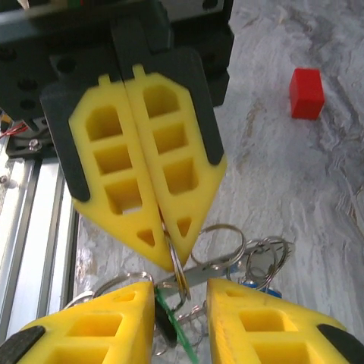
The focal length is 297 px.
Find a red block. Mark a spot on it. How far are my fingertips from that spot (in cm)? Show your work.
Where the fingertips would meet: pixel (181, 294), depth ≈ 9.3 cm
Red block: pixel (307, 92), depth ≈ 33.6 cm
Ahead = object depth − fingertip depth = 33.6 − 9.3 = 24.3 cm
Right of the fingertips ≈ 14.7 cm
Down from the fingertips ≈ -13.7 cm
Straight-line distance = √(ahead² + right² + down²) = √(24.3² + 14.7² + (-13.7)²) = 31.5 cm
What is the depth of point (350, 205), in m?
0.283
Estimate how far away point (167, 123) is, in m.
0.094
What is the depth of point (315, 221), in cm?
27.5
